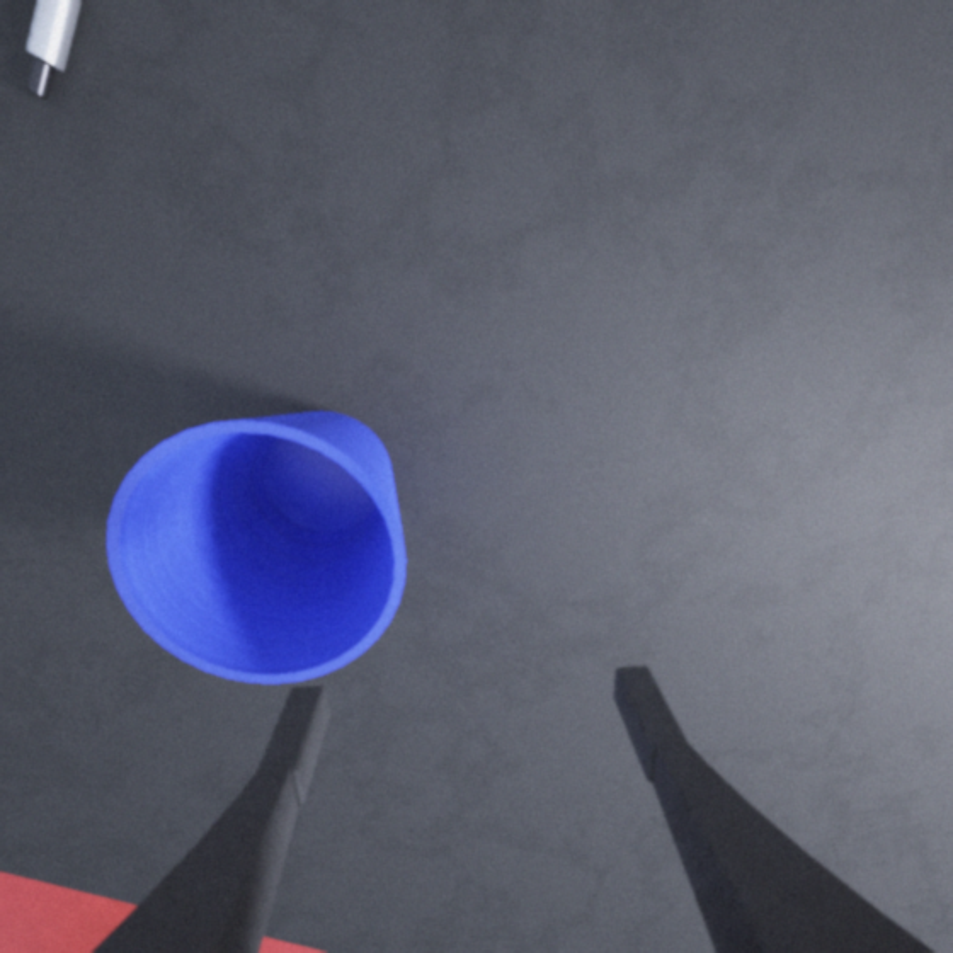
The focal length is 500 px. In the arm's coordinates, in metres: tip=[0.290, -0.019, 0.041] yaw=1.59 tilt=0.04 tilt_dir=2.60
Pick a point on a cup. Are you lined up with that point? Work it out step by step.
Cup: at (261, 545)
Where the gripper would land: (456, 494)
Error right in the image ≈ -0.076 m
Error up in the image ≈ -0.006 m
Image right, in the arm's axes = (cos(yaw), sin(yaw)) = (cos(1.59), sin(1.59)) = (-0.019, 1.000)
Image up, in the arm's axes = (-sin(yaw), cos(yaw)) = (-1.000, -0.019)
Move = error right × image right + error up × image up = -0.076 × (-0.019, 1.000) + (-0.006) × (-1.000, -0.019) = (0.007, -0.076) m
Goal = tip + move = (0.290, -0.019) + (0.007, -0.076) = (0.297, -0.095) m
Length of the move = √(0.007² + (-0.076)²) = 0.076 m
Lined up (within 0.02 m)? 0.076 ≥ 0.02, so no
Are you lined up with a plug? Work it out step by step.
Plug: at (50, 41)
Where the gripper would land: (456, 494)
Error right in the image ≈ -0.121 m
Error up in the image ≈ 0.163 m
Image right, in the arm's axes = (cos(yaw), sin(yaw)) = (cos(1.59), sin(1.59)) = (-0.019, 1.000)
Image up, in the arm's axes = (-sin(yaw), cos(yaw)) = (-1.000, -0.019)
Move = error right × image right + error up × image up = -0.121 × (-0.019, 1.000) + 0.163 × (-1.000, -0.019) = (-0.161, -0.124) m
Goal = tip + move = (0.290, -0.019) + (-0.161, -0.124) = (0.129, -0.143) m
Length of the move = √((-0.161)² + (-0.124)²) = 0.203 m
Lined up (within 0.02 m)? 0.203 ≥ 0.02, so no
